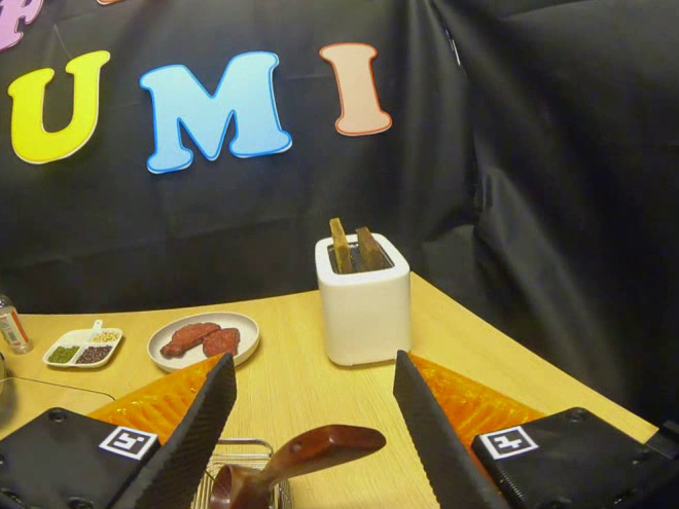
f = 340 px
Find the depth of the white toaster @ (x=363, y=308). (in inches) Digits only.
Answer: 16.6
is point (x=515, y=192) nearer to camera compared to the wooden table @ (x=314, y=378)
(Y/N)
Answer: N
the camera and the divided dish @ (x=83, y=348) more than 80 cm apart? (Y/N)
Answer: N
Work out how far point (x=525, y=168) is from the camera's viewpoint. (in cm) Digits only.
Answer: 80.8
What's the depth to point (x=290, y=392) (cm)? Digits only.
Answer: 42.0
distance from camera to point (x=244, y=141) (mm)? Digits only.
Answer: 769
